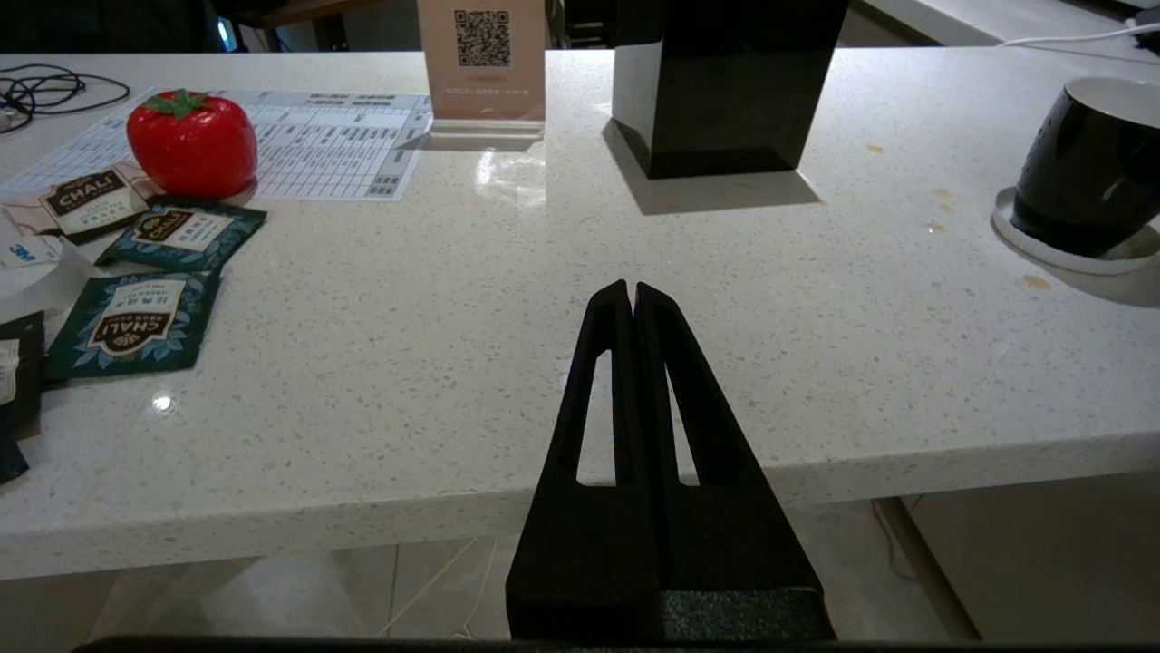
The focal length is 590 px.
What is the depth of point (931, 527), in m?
1.058
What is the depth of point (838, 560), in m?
1.155
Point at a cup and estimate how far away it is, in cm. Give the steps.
Pixel: (1087, 172)
Edge pixels: (1076, 254), (1111, 78)
Size in the image = √((1111 - 1076)² + (254 - 78)²) = 179 px
True size ≈ 12.1 cm
Distance = focal length · true size / size in the image = 590 · 12.1 / 179 = 39.9 cm
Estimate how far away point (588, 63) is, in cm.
68.5
